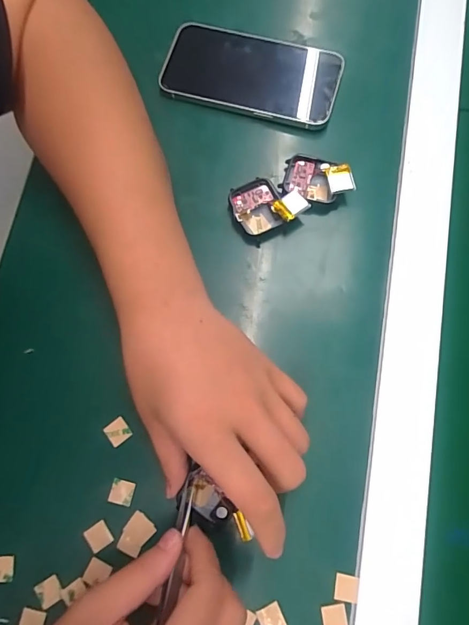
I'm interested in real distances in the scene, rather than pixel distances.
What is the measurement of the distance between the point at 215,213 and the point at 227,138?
6.6 cm

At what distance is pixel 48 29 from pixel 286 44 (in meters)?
0.19

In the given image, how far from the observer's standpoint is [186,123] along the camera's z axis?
34.1cm

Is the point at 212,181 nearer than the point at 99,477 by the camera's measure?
No

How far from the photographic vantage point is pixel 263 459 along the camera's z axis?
222mm

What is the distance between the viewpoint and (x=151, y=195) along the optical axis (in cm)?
26.8

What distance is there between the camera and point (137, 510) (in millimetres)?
275

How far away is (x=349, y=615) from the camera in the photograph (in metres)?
0.26

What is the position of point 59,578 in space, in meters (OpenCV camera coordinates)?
(-0.115, 0.176, 0.269)

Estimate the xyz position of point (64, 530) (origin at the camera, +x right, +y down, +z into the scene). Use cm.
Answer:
(-11.4, 14.7, 27.4)

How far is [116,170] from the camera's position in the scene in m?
0.26

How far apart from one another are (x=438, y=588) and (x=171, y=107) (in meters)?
0.68

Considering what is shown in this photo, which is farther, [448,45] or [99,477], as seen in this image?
[448,45]

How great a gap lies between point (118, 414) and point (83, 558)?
94 millimetres

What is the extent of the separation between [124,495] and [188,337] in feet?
0.41

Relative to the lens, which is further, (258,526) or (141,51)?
(141,51)

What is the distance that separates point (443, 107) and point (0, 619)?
78.7 centimetres

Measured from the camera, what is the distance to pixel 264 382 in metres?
0.25

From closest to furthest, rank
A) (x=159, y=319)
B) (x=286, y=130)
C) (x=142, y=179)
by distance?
(x=159, y=319) < (x=142, y=179) < (x=286, y=130)

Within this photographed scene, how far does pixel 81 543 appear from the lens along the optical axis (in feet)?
0.90

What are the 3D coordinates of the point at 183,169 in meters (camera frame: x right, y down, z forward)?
(-0.041, -0.115, 0.327)

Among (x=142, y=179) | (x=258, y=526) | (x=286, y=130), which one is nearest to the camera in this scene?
(x=258, y=526)

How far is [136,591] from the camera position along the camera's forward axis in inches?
8.61
